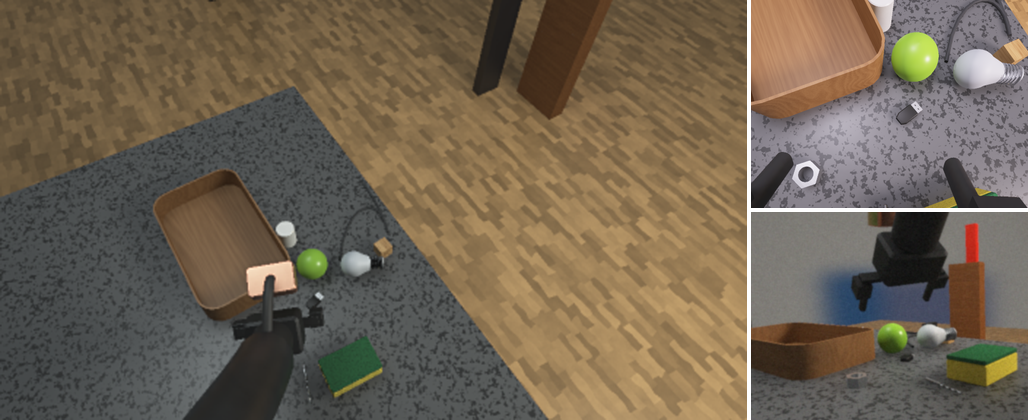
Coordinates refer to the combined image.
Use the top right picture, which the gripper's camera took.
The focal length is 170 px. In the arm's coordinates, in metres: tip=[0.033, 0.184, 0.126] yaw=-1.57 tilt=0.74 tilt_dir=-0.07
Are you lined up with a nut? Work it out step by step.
Nut: at (800, 174)
Spot straight below the gripper: (870, 161)
Gap right in the picture ≈ -0.077 m
Gap up in the picture ≈ -0.017 m
Picture right, in the arm's axes = (cos(yaw), sin(yaw)) = (cos(-1.57), sin(-1.57)) = (0.001, -1.000)
Picture up, in the arm's axes = (-sin(yaw), cos(yaw)) = (1.000, 0.001)
Move = gap right × picture right + gap up × picture up = -0.077 × (0.001, -1.000) + (-0.017) × (1.000, 0.001) = (-0.017, 0.077) m
New position = tip + move = (0.033, 0.184) + (-0.017, 0.077) = (0.016, 0.261) m
Distance to move = √((-0.017)² + 0.077²) = 0.079 m
Lined up (within 0.02 m)? 0.079 ≥ 0.02, so no
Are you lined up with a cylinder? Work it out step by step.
Cylinder: at (881, 4)
Spot straight below the gripper: (870, 161)
Gap right in the picture ≈ 0.004 m
Gap up in the picture ≈ 0.184 m
Picture right, in the arm's axes = (cos(yaw), sin(yaw)) = (cos(-1.57), sin(-1.57)) = (0.001, -1.000)
Picture up, in the arm's axes = (-sin(yaw), cos(yaw)) = (1.000, 0.001)
Move = gap right × picture right + gap up × picture up = 0.004 × (0.001, -1.000) + 0.184 × (1.000, 0.001) = (0.184, -0.004) m
New position = tip + move = (0.033, 0.184) + (0.184, -0.004) = (0.217, 0.180) m
Distance to move = √(0.184² + (-0.004)²) = 0.184 m
Lined up (within 0.02 m)? 0.184 ≥ 0.02, so no
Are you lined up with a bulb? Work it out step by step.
Bulb: at (984, 70)
Spot straight below the gripper: (870, 161)
Gap right in the picture ≈ 0.124 m
Gap up in the picture ≈ 0.104 m
Picture right, in the arm's axes = (cos(yaw), sin(yaw)) = (cos(-1.57), sin(-1.57)) = (0.001, -1.000)
Picture up, in the arm's axes = (-sin(yaw), cos(yaw)) = (1.000, 0.001)
Move = gap right × picture right + gap up × picture up = 0.124 × (0.001, -1.000) + 0.104 × (1.000, 0.001) = (0.104, -0.124) m
New position = tip + move = (0.033, 0.184) + (0.104, -0.124) = (0.137, 0.060) m
Distance to move = √(0.104² + (-0.124)²) = 0.162 m
Lined up (within 0.02 m)? 0.162 ≥ 0.02, so no
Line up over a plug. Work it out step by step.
Plug: at (908, 113)
Spot straight below the gripper: (870, 161)
Gap right in the picture ≈ 0.045 m
Gap up in the picture ≈ 0.059 m
Picture right, in the arm's axes = (cos(yaw), sin(yaw)) = (cos(-1.57), sin(-1.57)) = (0.001, -1.000)
Picture up, in the arm's axes = (-sin(yaw), cos(yaw)) = (1.000, 0.001)
Move = gap right × picture right + gap up × picture up = 0.045 × (0.001, -1.000) + 0.059 × (1.000, 0.001) = (0.059, -0.045) m
New position = tip + move = (0.033, 0.184) + (0.059, -0.045) = (0.092, 0.139) m
Distance to move = √(0.059² + (-0.045)²) = 0.074 m
Lined up before moving (within 0.02 m)? 0.074 ≥ 0.02, so no
